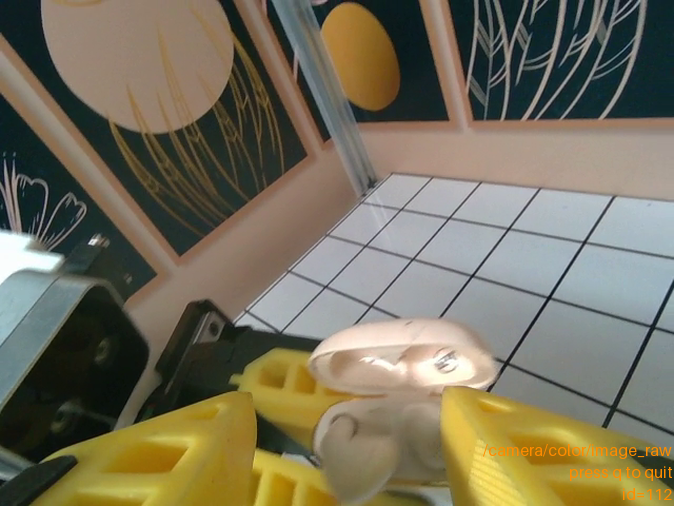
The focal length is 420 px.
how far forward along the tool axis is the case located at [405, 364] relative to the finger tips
Looks like 1.0 inches.
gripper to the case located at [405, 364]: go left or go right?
From what I can see, right.
